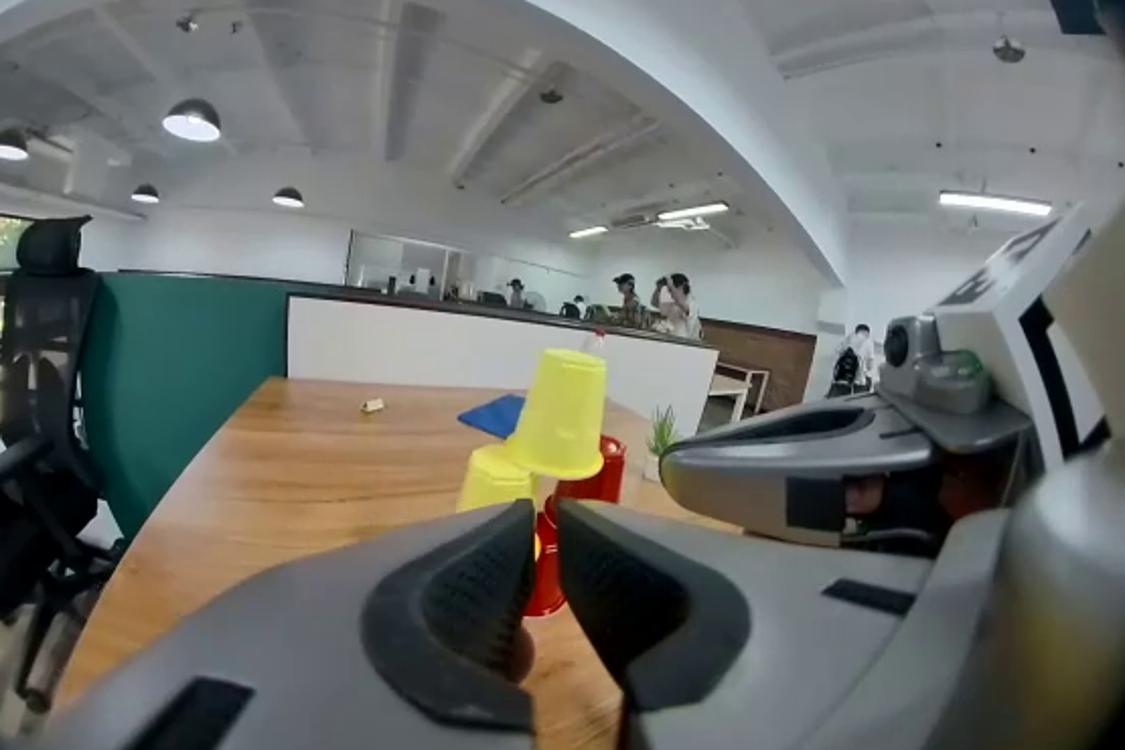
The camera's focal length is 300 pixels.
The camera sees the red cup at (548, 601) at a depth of 22.6 cm.
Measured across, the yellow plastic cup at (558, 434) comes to 5.3 cm.
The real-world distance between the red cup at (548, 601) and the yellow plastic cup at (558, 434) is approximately 17.0 cm.
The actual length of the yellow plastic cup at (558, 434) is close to 8.2 cm.
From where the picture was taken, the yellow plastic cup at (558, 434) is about 19.1 cm away.
